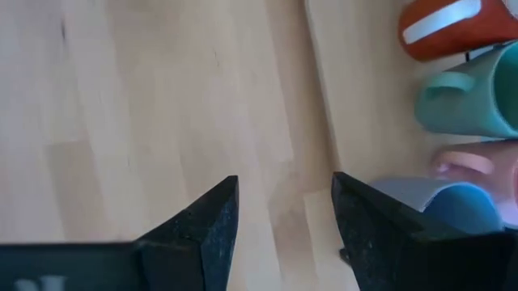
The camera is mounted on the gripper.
Measure the gap from the fingertips to the pink mug at (479, 162).
9.3 inches
Distance and direction, both horizontal and vertical, from the gripper's aim to the green mug at (466, 104)?
Right: 7.2 inches and up: 0.3 inches
How far does the hand need to go straight ahead to be even with the green mug at (466, 104)?
5.8 inches
